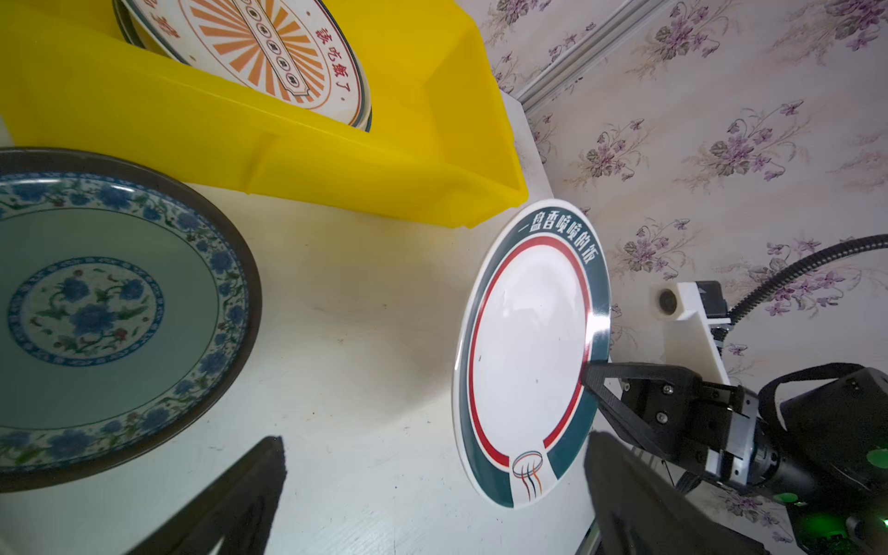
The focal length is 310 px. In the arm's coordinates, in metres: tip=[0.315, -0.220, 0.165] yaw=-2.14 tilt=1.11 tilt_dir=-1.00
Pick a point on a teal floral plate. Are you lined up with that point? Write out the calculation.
Teal floral plate: pixel (96, 308)
Where the gripper would land if it went straight down: (278, 453)
Error right in the image ~ -0.105 m
Error up in the image ~ 0.064 m
Image right, in the arm's axes = (cos(yaw), sin(yaw)) = (cos(-2.14), sin(-2.14)) = (-0.539, -0.842)
Image up, in the arm's axes = (-sin(yaw), cos(yaw)) = (0.842, -0.539)
Move = error right * image right + error up * image up = -0.105 * (-0.539, -0.842) + 0.064 * (0.842, -0.539) = (0.110, 0.054) m
Target = tip + move = (0.315, -0.220) + (0.110, 0.054) = (0.425, -0.166) m
Length of the move = sqrt(0.110**2 + 0.054**2) = 0.123 m
Lined up (within 0.02 m)? 0.123 >= 0.02, so no
